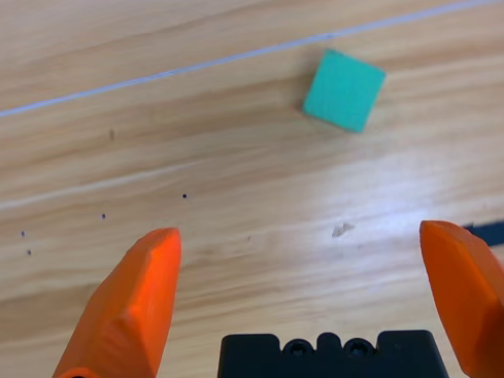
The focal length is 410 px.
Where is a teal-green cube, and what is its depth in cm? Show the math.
Position in the image: (342, 96)
Opposite edges: (331, 123), (356, 60)
Size in pixels = √((356 - 331)² + (123 - 60)²) = 68 px
Actual size ≈ 4.0 cm
Depth = focal length · actual size / size in pixels = 410 · 4.0 / 68 = 24.1 cm
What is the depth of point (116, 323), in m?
0.091
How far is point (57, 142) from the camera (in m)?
0.306
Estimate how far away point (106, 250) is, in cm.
32.2
